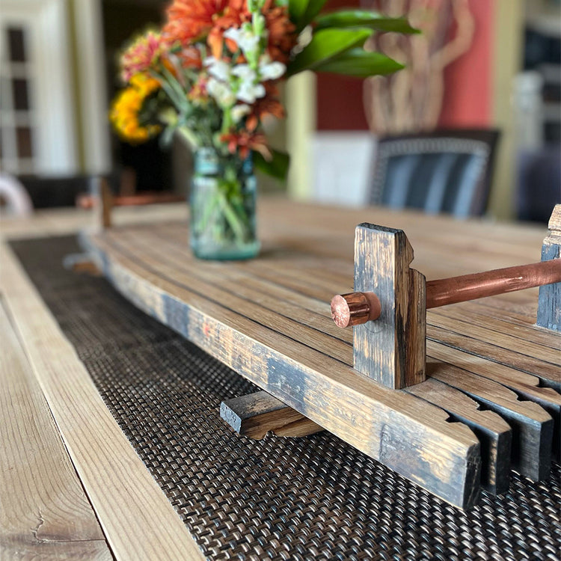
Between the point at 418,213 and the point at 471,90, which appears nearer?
the point at 418,213

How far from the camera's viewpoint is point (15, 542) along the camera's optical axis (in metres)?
0.41

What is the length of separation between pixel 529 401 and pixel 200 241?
66cm

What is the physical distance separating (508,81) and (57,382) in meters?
3.77

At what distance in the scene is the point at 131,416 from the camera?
59 cm

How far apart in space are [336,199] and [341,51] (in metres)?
3.48

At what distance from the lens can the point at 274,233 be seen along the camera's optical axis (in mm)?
1316

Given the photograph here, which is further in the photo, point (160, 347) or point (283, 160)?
point (283, 160)

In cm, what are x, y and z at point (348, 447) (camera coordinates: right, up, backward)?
(6, -15, -54)

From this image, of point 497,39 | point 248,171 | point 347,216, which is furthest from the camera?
point 497,39

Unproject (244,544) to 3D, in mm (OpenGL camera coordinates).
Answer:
(-23, -174, -406)

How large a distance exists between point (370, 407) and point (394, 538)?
9 cm

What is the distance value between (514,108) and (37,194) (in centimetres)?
295

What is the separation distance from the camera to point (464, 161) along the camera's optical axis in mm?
1735

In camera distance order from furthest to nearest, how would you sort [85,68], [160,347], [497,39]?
1. [85,68]
2. [497,39]
3. [160,347]

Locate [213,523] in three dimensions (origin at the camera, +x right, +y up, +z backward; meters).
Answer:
(-0.05, -0.17, -0.42)

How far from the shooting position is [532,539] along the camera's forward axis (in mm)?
403

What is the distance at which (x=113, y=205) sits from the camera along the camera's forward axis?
1.39m

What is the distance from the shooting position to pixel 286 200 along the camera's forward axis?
82.6 inches

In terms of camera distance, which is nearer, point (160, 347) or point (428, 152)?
point (160, 347)

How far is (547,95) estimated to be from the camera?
5504mm

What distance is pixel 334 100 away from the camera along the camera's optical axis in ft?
14.9

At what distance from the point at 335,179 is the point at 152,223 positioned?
3.02 meters
